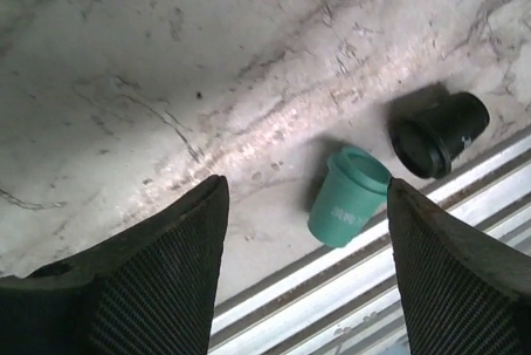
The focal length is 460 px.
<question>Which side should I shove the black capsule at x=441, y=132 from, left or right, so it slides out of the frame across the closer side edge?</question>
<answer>left</answer>
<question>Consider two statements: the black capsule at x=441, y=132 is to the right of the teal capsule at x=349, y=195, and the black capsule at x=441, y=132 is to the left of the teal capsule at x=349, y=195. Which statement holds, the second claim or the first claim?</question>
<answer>the first claim</answer>
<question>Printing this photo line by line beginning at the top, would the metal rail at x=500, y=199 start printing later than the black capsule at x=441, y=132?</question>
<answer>yes</answer>
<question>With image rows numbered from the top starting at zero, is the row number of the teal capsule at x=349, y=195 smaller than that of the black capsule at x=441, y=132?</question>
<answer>no</answer>
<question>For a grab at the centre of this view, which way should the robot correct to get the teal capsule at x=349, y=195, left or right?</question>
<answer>right</answer>
